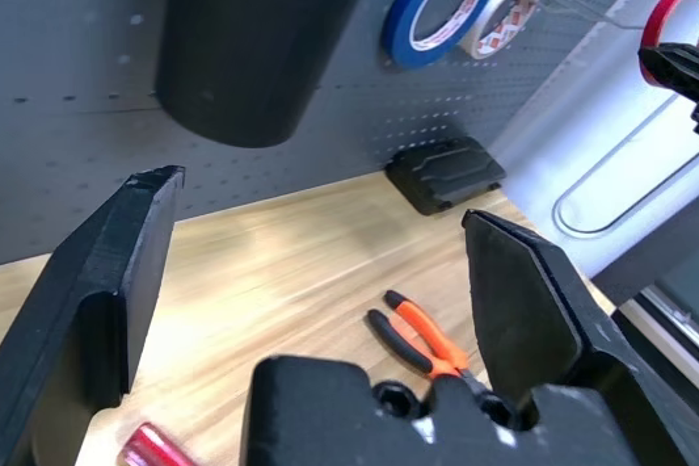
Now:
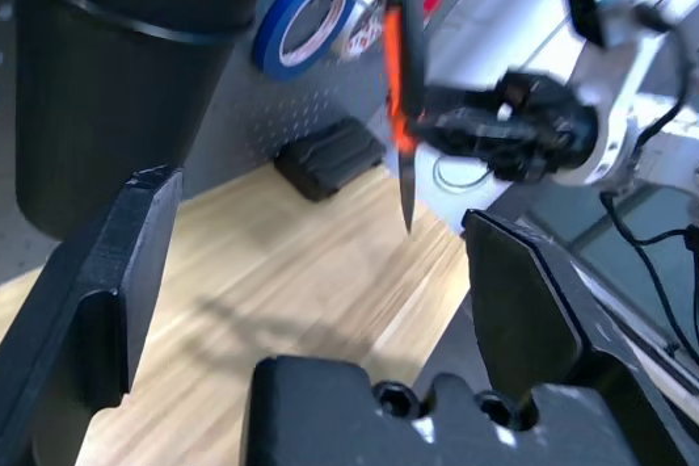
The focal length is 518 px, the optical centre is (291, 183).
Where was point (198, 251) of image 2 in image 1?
[302, 242]
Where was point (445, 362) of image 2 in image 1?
hidden
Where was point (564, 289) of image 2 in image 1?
on the gripper
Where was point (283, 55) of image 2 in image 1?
[413, 39]
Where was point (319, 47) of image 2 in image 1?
[450, 37]
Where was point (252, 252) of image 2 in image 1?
[358, 252]
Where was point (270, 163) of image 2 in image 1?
[382, 171]
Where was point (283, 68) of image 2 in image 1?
[413, 52]
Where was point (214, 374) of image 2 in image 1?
hidden
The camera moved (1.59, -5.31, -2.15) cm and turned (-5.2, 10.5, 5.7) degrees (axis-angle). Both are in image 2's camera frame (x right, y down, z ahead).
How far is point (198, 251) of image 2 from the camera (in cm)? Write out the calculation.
In image 1: (302, 242)
Lens distortion: small
Corrected for the turn = (302, 242) rotated by (5.2, -10.5, -5.7) degrees = (210, 198)
Parallax in y = 198 − 251 = -53 px
Pixels from centre = 198 − 183 = 15 px
Depth = (focal length × move down − pixels from centre × move ahead) ÷ parallax = (518 × (-5.31) − 15 × (-2.15)) ÷ (-53) = (-2750.58 − (-32.25)) ÷ (-53) = -2718.33 ÷ (-53) = 51.3 cm
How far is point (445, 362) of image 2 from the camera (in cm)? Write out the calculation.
In image 1: hidden, so can't triangulate
Estimated depth ≈ 144.9 cm
